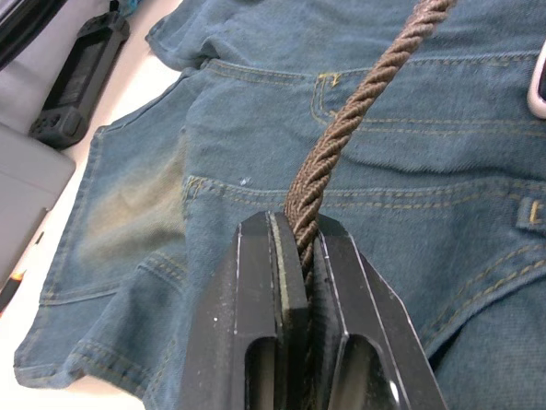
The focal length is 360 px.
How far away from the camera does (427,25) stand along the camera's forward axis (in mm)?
85

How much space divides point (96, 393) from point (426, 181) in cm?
26.8

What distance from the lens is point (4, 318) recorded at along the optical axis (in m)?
0.423

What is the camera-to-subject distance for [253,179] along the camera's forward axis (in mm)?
242

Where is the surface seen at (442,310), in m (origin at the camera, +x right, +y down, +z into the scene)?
(0.063, 0.039, 0.133)

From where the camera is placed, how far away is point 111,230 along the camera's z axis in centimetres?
33.8

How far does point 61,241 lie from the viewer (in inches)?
15.56

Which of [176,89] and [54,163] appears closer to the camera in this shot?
[176,89]

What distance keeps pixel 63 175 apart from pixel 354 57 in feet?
1.325

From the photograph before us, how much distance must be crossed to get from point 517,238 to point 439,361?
0.052m

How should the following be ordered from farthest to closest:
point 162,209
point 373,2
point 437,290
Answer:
point 162,209 > point 373,2 > point 437,290

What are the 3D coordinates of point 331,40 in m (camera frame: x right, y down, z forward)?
(0.040, -0.115, 0.252)

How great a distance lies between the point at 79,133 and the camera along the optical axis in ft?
1.609

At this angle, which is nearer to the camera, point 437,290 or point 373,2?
point 437,290

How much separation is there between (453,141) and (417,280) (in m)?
0.067

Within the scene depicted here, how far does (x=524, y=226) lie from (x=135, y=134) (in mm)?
361

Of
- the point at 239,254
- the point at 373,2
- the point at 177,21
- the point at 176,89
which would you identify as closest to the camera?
the point at 239,254

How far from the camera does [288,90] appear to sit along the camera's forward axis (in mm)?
255

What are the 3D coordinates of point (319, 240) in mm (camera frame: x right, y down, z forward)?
(9, 7, 75)

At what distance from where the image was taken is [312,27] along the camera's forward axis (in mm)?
271

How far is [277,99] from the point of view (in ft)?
0.850

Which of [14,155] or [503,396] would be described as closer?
[503,396]

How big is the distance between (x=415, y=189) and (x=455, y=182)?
1.7cm
